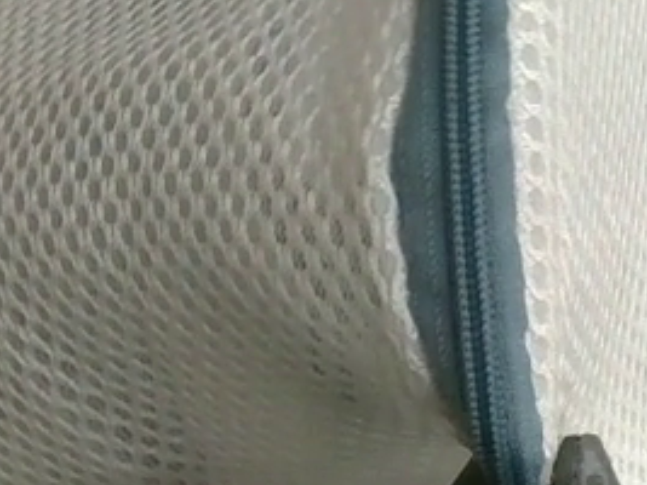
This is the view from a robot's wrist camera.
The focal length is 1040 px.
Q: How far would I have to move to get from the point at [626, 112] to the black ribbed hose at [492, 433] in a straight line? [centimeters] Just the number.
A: not in this picture
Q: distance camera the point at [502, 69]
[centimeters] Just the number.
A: 11.5
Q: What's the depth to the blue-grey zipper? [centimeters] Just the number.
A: 11.5
